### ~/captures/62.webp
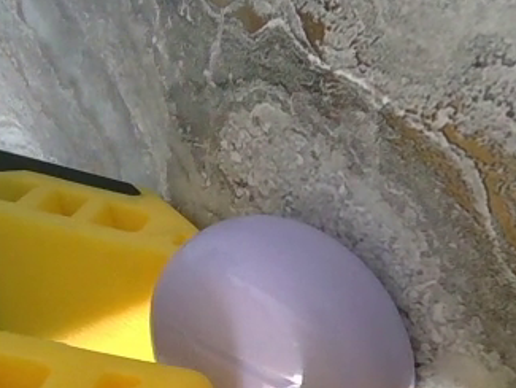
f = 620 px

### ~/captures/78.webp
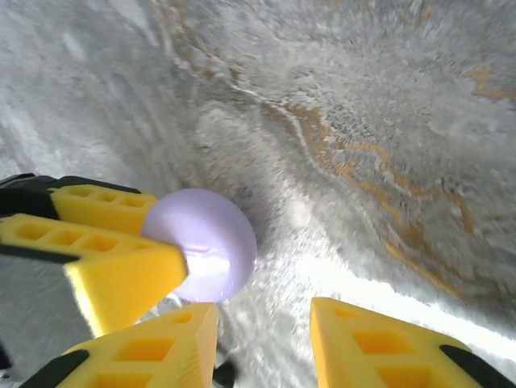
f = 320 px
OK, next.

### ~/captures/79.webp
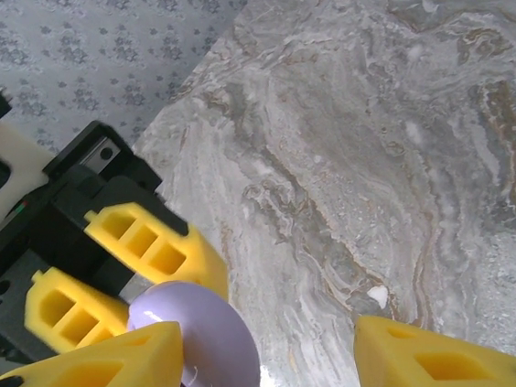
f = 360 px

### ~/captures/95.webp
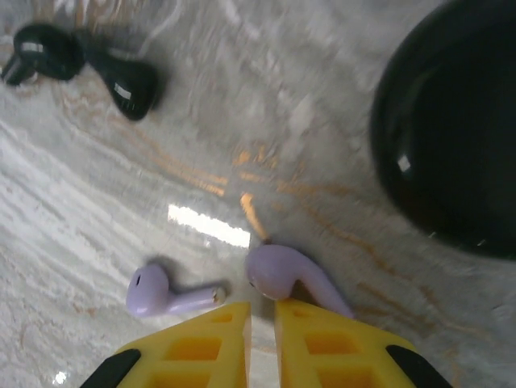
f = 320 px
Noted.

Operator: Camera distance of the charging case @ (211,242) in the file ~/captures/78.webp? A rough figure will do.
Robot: 116 mm
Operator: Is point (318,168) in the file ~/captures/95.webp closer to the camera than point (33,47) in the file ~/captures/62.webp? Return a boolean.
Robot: True
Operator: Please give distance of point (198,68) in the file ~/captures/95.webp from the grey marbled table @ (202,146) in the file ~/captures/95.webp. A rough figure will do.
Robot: 21 mm
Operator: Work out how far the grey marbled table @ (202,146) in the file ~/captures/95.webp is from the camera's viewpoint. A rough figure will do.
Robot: 90 mm
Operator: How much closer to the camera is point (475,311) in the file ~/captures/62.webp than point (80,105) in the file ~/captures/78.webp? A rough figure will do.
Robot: 143 mm
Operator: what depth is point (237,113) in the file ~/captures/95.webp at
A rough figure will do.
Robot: 84 mm
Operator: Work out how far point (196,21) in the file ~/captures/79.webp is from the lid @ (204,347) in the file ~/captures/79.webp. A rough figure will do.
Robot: 707 mm
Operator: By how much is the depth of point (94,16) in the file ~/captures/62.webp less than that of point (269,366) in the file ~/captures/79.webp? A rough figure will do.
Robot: 225 mm
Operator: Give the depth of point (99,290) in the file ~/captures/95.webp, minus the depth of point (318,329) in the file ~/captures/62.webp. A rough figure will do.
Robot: 30 mm
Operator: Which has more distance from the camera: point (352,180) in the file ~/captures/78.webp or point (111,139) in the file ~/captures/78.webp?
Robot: Point (111,139) in the file ~/captures/78.webp
